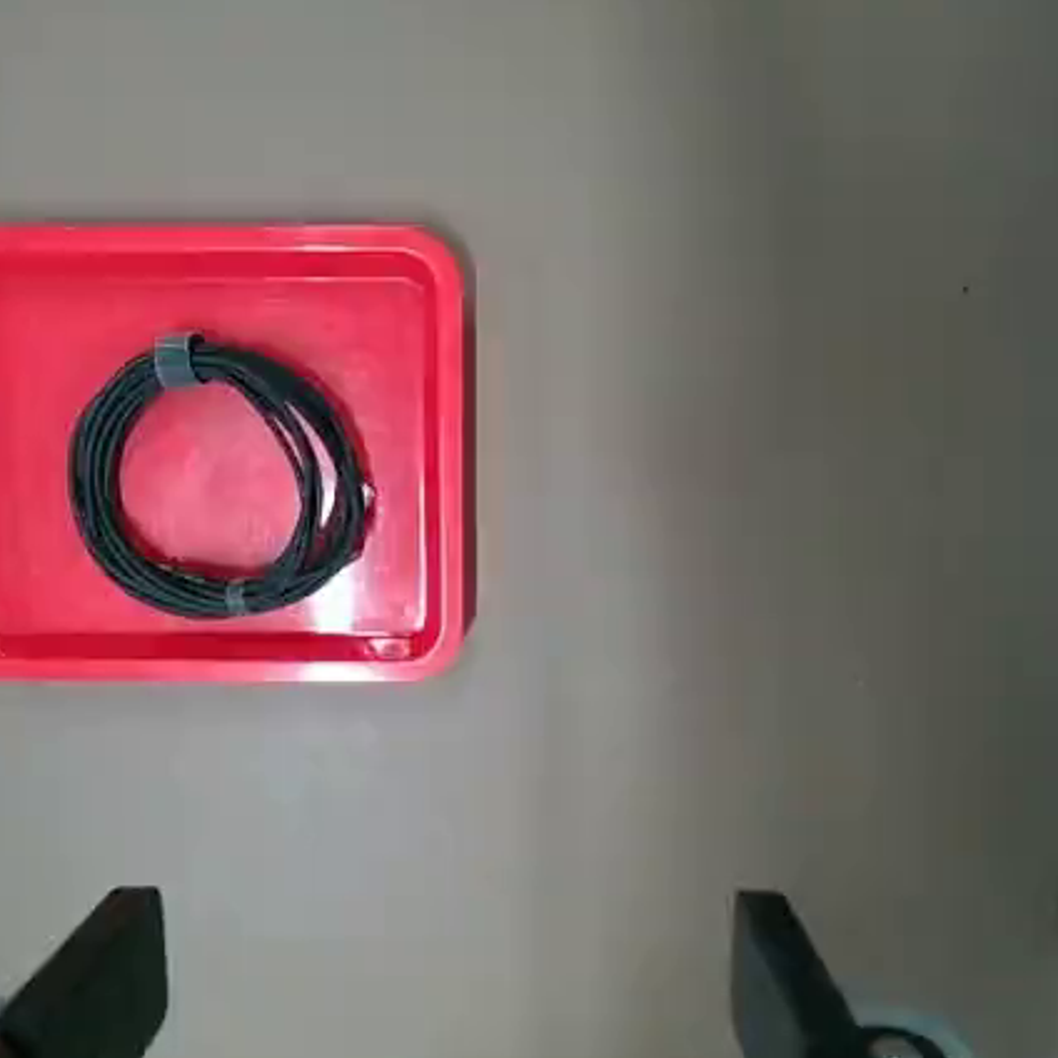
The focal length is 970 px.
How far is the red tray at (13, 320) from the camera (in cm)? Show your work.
Real size ~ 26.4 cm
Edge pixels: (175, 225), (175, 677)
Apparent size = 677 - 225 = 452 px
Depth = focal length * real size / apparent size = 970 * 26.4 / 452 = 56.7 cm
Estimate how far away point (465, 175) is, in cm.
56.3
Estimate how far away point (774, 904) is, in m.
0.131
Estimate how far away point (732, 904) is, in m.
0.641
